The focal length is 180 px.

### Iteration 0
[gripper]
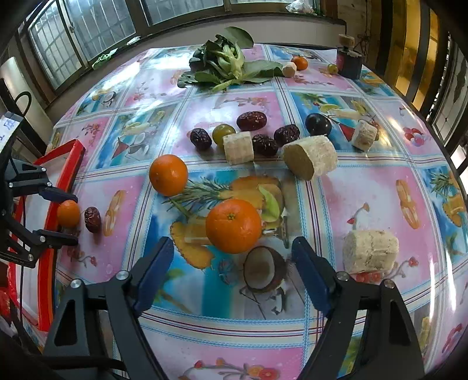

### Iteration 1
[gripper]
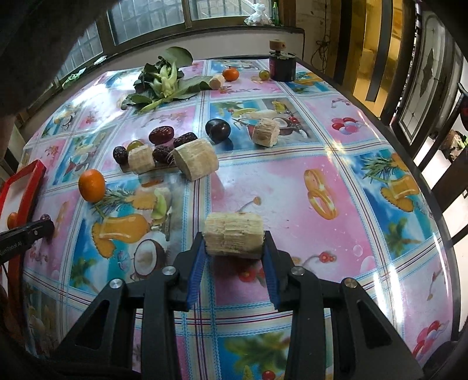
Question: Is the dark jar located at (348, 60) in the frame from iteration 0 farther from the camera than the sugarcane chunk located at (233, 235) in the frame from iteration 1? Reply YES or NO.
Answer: YES

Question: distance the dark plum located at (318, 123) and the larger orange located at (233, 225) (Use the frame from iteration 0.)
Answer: 12 centimeters

